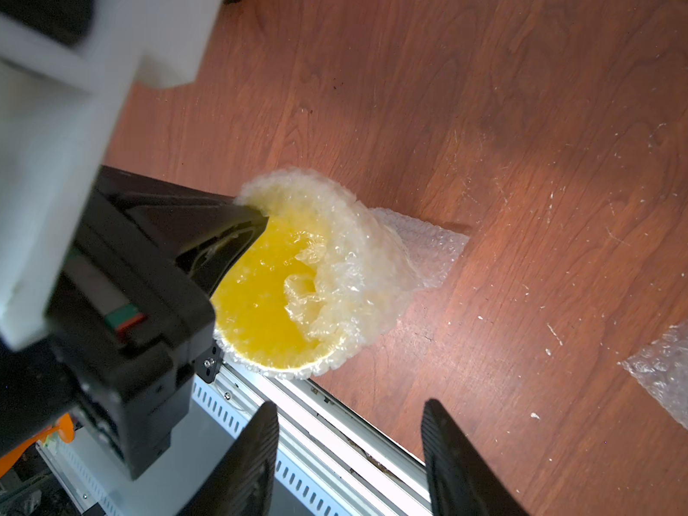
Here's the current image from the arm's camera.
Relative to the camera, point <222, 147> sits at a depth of 35.6 cm.
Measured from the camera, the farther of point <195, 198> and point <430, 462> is point <195, 198>.
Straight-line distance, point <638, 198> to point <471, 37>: 17.3 cm.
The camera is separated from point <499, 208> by 24.1 cm.
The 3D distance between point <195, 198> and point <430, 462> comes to 12.9 cm.
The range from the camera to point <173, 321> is 7.8 cm.
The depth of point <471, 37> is 23.4 cm.
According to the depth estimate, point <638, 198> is 20.2 cm from the camera.
